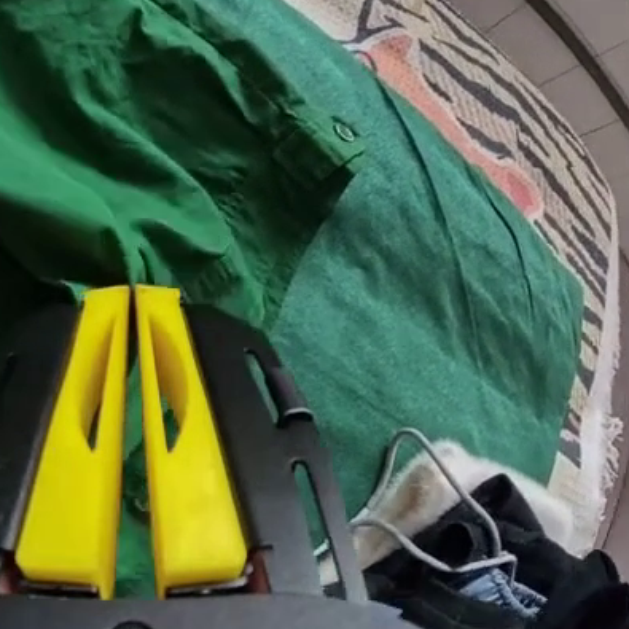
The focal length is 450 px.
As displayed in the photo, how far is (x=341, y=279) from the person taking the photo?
442 mm

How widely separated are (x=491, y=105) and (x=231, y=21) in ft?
1.415

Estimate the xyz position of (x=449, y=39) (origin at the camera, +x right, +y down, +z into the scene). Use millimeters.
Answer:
(233, -398, 612)

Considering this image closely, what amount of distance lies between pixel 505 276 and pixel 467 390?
148 mm

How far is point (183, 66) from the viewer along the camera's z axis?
0.327 metres

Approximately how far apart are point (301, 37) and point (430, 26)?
11.02 inches

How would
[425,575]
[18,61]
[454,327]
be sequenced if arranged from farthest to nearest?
[454,327] > [425,575] > [18,61]

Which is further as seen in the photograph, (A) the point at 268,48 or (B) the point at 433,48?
(B) the point at 433,48

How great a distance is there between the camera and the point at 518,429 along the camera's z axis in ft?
1.897

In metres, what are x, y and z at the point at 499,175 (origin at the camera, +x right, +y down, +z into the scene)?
(0.267, -0.184, 0.609)

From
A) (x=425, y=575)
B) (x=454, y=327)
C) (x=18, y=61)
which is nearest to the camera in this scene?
(x=18, y=61)

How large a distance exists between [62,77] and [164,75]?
8.5cm

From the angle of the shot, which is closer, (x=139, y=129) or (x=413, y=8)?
(x=139, y=129)

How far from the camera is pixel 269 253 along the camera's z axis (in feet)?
1.289

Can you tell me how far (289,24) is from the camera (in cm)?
42.3

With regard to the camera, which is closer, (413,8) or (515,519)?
(515,519)

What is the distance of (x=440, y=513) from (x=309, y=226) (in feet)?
0.945

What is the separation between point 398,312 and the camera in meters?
0.477

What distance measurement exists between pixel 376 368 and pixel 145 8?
39.1 cm

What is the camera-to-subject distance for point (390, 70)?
0.526m

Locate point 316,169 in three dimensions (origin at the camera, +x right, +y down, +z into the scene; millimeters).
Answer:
(6, -123, 379)

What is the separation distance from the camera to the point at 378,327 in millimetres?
460

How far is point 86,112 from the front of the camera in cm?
28.6
